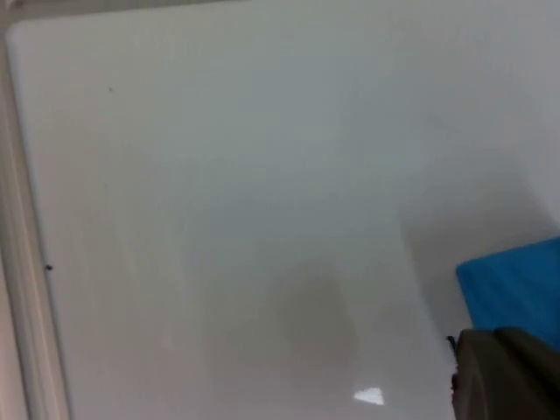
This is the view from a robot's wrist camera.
depth diff pixel (517, 66) - pixel (177, 97): 3.6 centimeters
depth diff pixel (323, 185) - pixel (126, 341): 2.7 centimeters
Distance (pixel (177, 97), pixel (517, 66)): 14.0 centimeters
